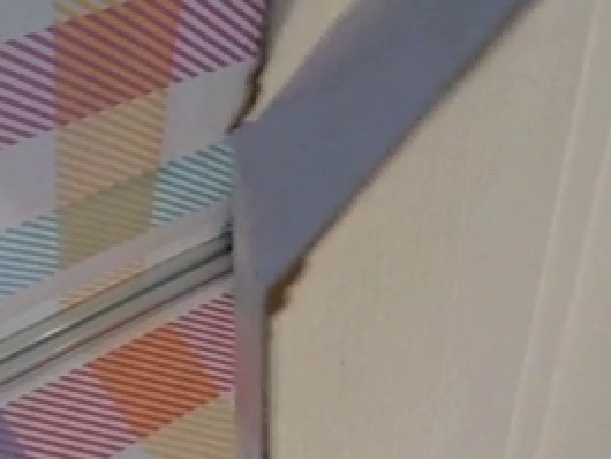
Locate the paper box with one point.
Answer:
[436,250]

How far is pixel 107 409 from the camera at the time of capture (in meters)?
0.772

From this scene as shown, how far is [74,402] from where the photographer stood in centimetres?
76.8

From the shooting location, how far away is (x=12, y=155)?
0.584 metres

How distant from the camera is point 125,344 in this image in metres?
0.811

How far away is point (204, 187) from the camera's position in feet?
2.537

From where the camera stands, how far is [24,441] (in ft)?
2.420
